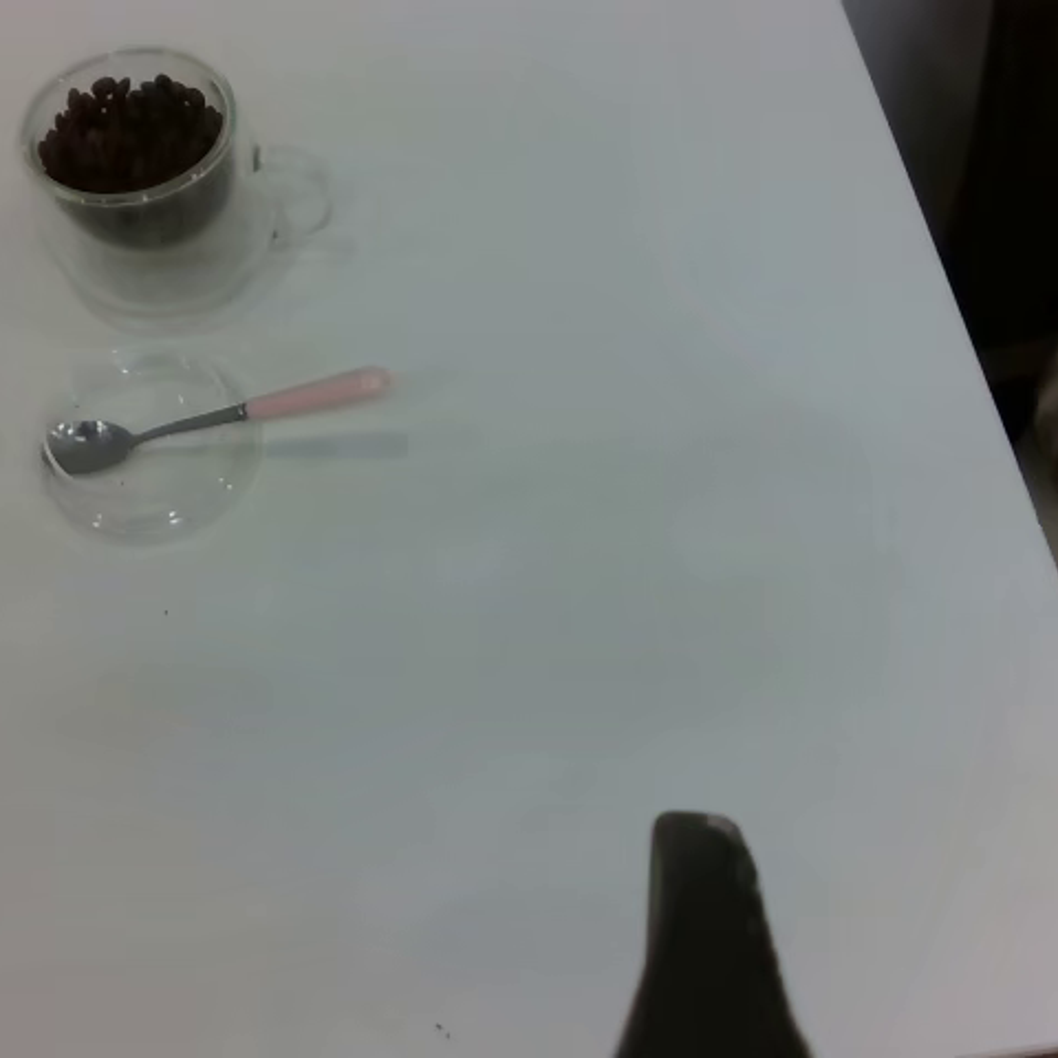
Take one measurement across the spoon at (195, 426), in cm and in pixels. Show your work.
Physical span ~ 14.0 cm
Edges: (44, 453), (381, 393)
Apparent span = sqrt((381 - 44)**2 + (453 - 393)**2) = 342 px
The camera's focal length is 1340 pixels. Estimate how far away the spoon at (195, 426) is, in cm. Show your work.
Distance from the camera = focal length * physical span / apparent span = 1340 * 14.0 / 342 = 54.9 cm
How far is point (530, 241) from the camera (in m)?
0.599
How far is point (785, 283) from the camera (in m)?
0.581
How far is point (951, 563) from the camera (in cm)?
51.4
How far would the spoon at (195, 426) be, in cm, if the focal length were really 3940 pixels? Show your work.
Distance from the camera = focal length * physical span / apparent span = 3940 * 14.0 / 342 = 161.3 cm
